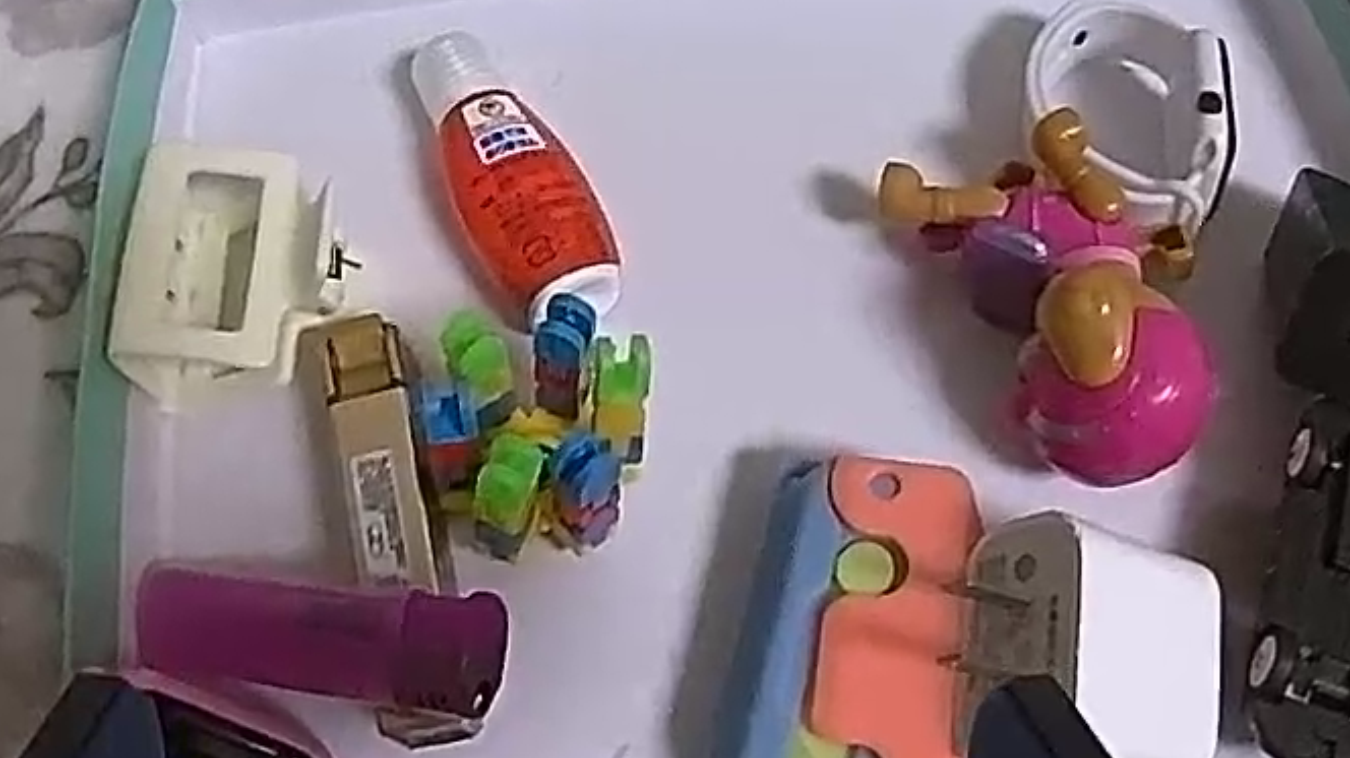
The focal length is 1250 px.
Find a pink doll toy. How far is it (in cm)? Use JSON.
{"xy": [1092, 350], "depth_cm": 20.5}
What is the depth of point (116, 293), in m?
0.242
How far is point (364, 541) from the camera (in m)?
0.219
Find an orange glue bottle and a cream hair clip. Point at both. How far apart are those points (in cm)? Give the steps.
Orange glue bottle: pixel (517, 198), depth ≈ 24.8 cm
Cream hair clip: pixel (212, 289), depth ≈ 24.1 cm
Difference across the image ≈ 6.3 cm
Depth difference = 24.8 - 24.1 = 0.7 cm
Distance = √(difference across the image² + depth difference²) = √(6.3² + 0.7²) = 6.3 cm
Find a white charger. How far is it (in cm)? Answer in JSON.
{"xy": [1143, 655], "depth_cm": 18.2}
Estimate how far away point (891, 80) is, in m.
0.279
